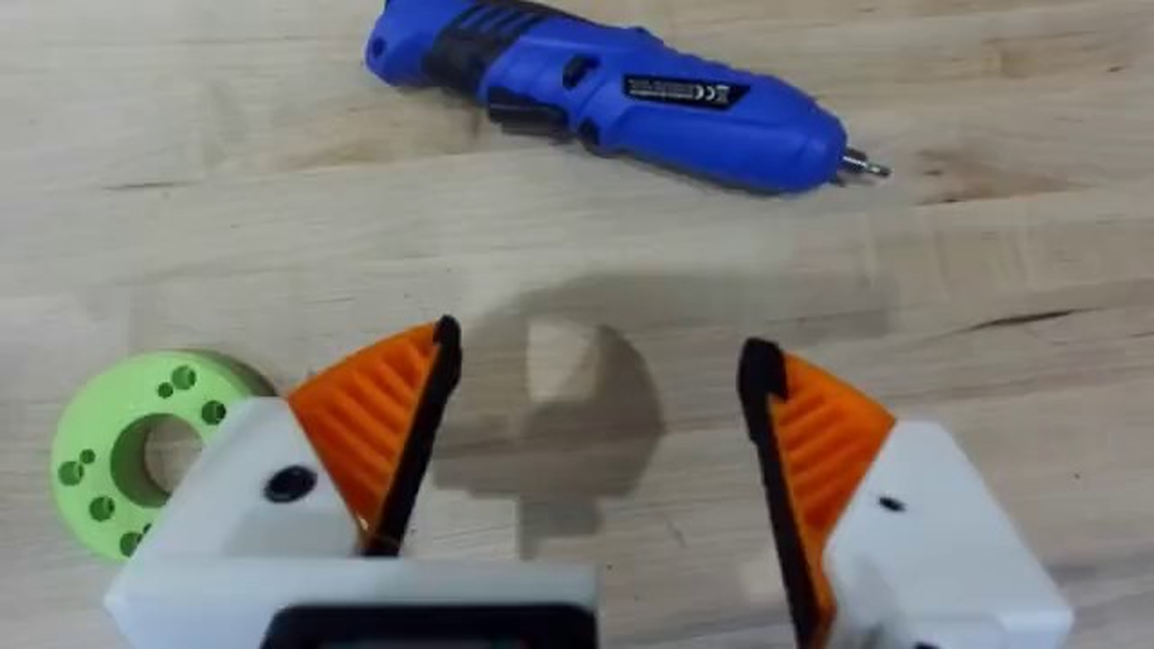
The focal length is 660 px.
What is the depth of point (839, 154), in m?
0.273
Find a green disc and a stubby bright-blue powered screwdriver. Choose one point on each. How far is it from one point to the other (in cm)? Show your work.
Green disc: at (186, 386), depth ≈ 27.3 cm
Stubby bright-blue powered screwdriver: at (567, 74), depth ≈ 26.8 cm
Offset in the image plane ≈ 20.3 cm
Depth offset = 27.3 - 26.8 = 0.5 cm
Straight-line distance = √(offset in the image plane² + depth offset²) = √(20.3² + 0.5²) = 20.3 cm
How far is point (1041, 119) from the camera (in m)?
0.312
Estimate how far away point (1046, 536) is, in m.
0.297
